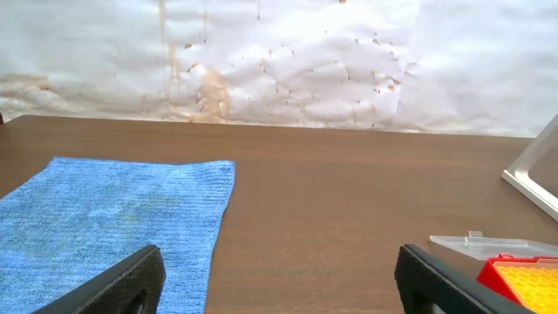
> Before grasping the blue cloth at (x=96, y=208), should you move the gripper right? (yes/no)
no
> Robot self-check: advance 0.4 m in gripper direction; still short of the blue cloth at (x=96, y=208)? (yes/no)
no
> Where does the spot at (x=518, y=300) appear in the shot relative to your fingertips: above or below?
below
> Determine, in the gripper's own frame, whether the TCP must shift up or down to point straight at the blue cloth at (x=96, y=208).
down
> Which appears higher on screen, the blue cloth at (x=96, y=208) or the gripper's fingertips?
the blue cloth at (x=96, y=208)
